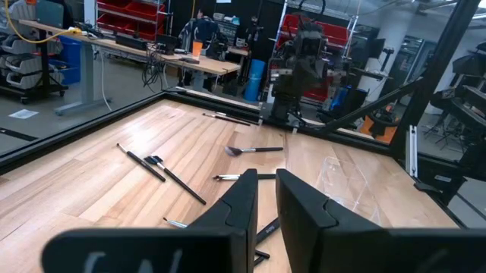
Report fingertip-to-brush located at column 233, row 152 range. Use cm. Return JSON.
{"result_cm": 43.1}

